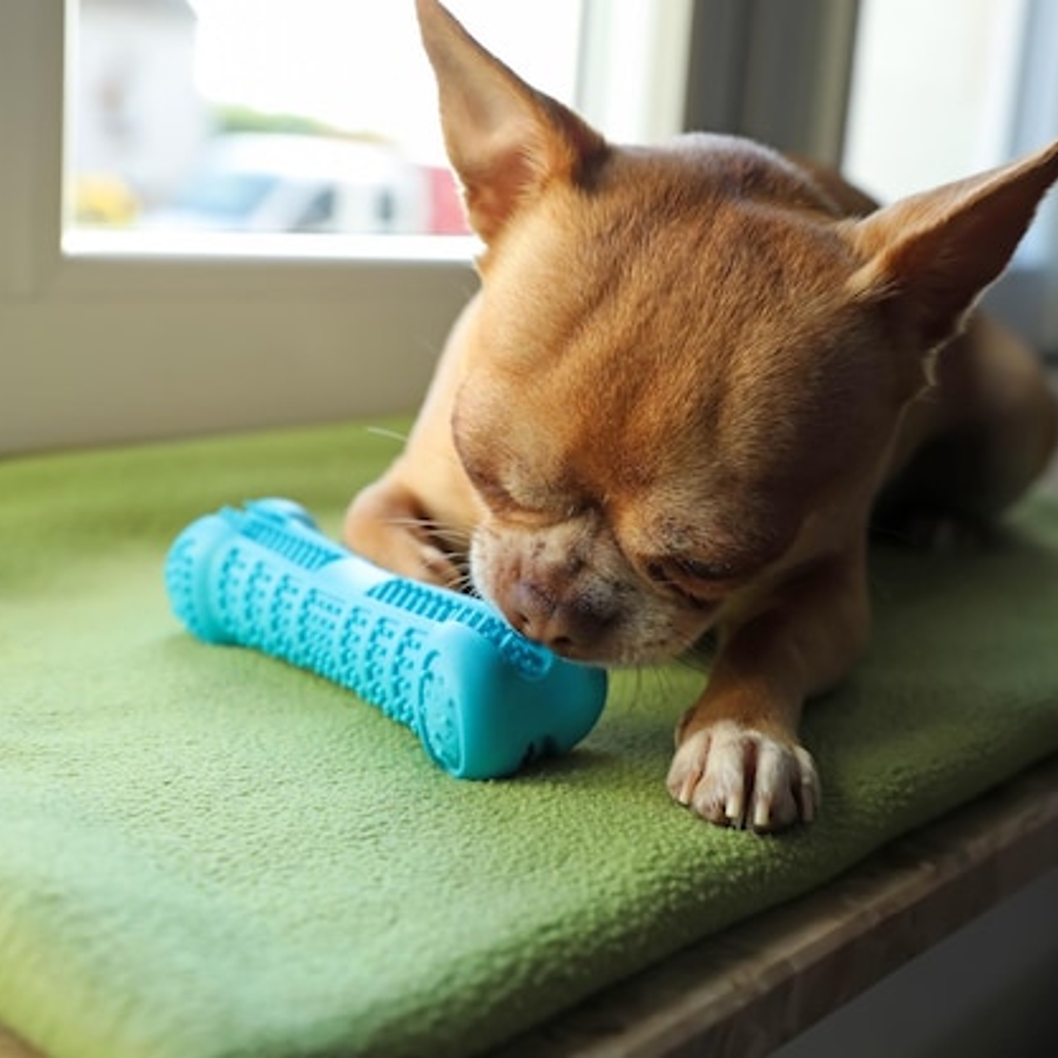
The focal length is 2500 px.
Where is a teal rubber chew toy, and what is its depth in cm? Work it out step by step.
Location: (379, 638)
Edge pixels: (176, 541), (582, 734)
Apparent size = sqrt((582 - 176)**2 + (734 - 541)**2) = 450 px
Physical size ~ 10.5 cm
Depth = focal length * physical size / apparent size = 2500 * 10.5 / 450 = 58.3 cm
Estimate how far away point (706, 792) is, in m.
0.554
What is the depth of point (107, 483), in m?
0.754
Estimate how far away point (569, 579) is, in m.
0.572
